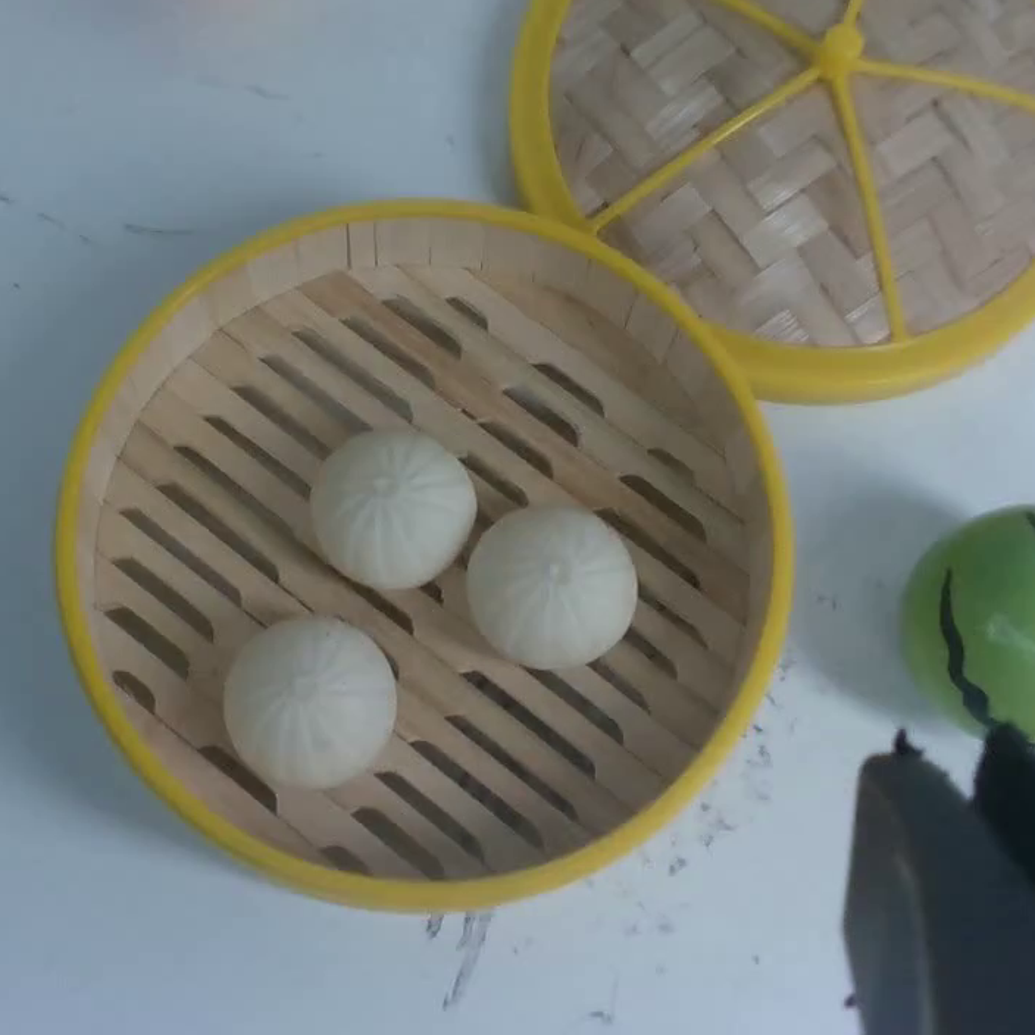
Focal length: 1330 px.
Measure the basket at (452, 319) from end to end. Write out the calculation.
True size ~ 21.7 cm
Endpoints: (76, 665), (770, 445)
Size in pixels = sqrt((770 - 76)**2 + (665 - 445)**2) = 728 px
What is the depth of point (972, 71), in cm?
46.0
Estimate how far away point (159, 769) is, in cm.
38.4
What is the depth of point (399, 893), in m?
0.374
